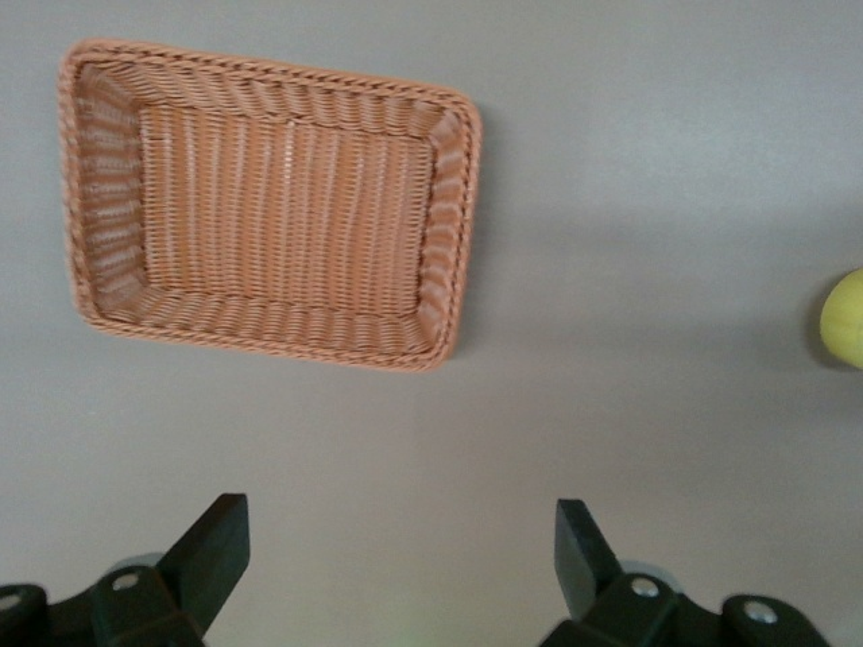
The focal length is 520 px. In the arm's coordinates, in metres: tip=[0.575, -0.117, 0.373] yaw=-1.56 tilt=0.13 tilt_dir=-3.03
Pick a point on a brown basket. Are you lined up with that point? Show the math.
Brown basket: pixel (271, 208)
Spot straight below the gripper: (420, 311)
Offset right in the image ≈ -0.140 m
Offset up in the image ≈ 0.104 m
Image right, in the arm's axes = (cos(yaw), sin(yaw)) = (cos(-1.56), sin(-1.56)) = (0.011, -1.000)
Image up, in the arm's axes = (-sin(yaw), cos(yaw)) = (1.000, 0.011)
Move = offset right · image right + offset up · image up = -0.140 · (0.011, -1.000) + 0.104 · (1.000, 0.011) = (0.102, 0.141) m
Goal = tip + move = (0.575, -0.117) + (0.102, 0.141) = (0.677, 0.024) m
Distance to move = √(0.102² + 0.141²) = 0.174 m
Lined up (within 0.02 m)? 0.174 ≥ 0.02, so no
